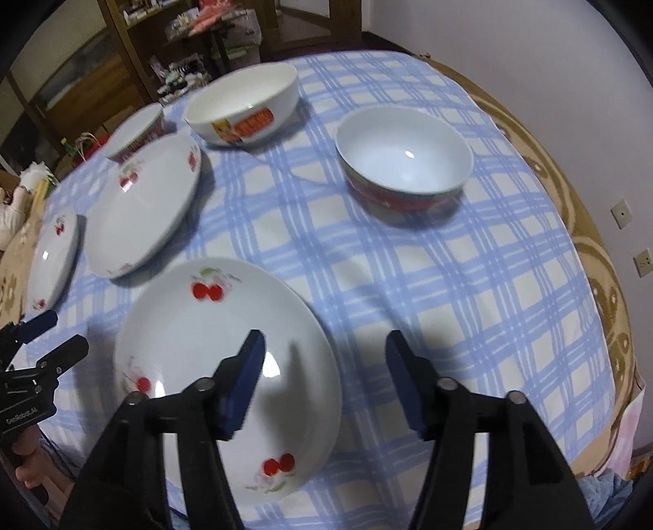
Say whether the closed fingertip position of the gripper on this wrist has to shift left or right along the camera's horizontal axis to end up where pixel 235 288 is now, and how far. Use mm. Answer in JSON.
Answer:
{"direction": "left", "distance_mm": 67}

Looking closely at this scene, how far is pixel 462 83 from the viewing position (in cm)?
31.3

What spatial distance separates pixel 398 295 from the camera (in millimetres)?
165

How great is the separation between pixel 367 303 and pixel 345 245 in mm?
44

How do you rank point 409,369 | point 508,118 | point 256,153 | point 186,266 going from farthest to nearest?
point 508,118, point 256,153, point 186,266, point 409,369

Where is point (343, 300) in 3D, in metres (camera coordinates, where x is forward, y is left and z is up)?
(0.180, -0.013, -0.021)

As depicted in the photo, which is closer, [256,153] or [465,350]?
[465,350]

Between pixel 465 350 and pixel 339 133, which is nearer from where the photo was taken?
pixel 465 350

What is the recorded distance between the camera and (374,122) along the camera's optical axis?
0.195 meters

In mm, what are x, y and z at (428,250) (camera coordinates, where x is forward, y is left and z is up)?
(181, -78, 15)

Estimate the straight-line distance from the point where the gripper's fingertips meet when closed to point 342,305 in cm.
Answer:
5.2

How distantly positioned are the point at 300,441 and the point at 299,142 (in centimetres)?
27.0

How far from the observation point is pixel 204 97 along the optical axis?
23.2 centimetres

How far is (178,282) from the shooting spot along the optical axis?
0.176 m

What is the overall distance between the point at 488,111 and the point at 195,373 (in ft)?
1.624

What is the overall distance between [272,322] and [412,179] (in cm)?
17.2

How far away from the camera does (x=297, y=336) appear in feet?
0.521

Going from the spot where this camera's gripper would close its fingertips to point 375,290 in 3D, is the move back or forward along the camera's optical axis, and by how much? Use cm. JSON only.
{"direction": "forward", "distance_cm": 4.0}

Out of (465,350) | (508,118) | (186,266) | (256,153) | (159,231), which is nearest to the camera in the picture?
(465,350)

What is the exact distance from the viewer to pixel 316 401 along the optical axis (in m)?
0.145

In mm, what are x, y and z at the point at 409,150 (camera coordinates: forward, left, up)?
(208, -79, 113)

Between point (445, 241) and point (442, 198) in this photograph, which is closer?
point (442, 198)

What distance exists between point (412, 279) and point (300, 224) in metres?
0.091

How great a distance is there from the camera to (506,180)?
0.685 ft

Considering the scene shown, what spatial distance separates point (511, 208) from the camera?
19.5 cm

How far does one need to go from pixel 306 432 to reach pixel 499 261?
0.199 metres

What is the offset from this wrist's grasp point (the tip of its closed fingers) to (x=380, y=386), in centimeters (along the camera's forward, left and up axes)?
(2.9, -3.7, -4.4)
